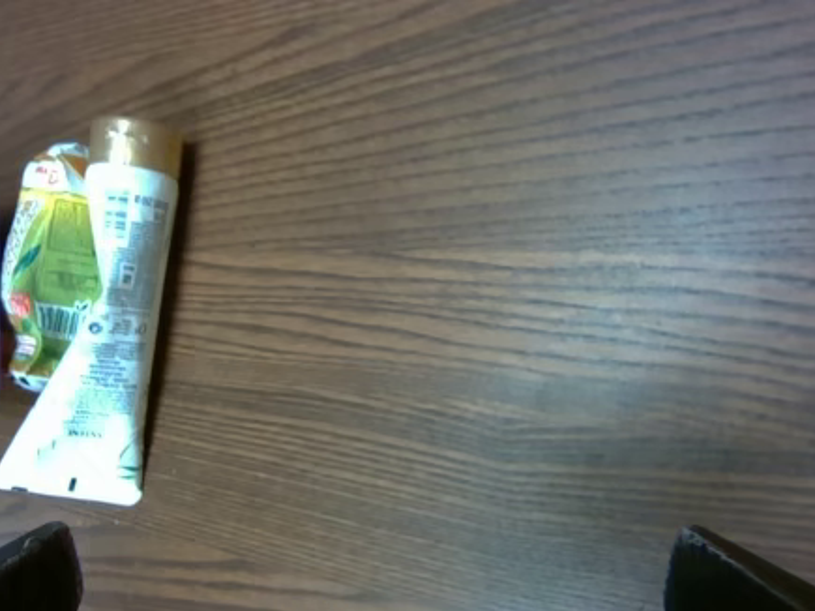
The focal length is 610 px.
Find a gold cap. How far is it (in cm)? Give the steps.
Location: (132, 141)
Endpoints: (90, 136), (178, 152)
Size in the image = √((178 - 90)² + (152 - 136)²) = 89 px
Physical size ≈ 4.5 cm
Distance from the camera = focal length · physical size / size in the image = 610 · 4.5 / 89 = 30.8 cm
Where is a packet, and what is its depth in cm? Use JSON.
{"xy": [47, 272], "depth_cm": 33.9}
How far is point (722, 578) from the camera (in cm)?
8.0
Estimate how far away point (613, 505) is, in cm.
24.7
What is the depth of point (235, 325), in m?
0.330
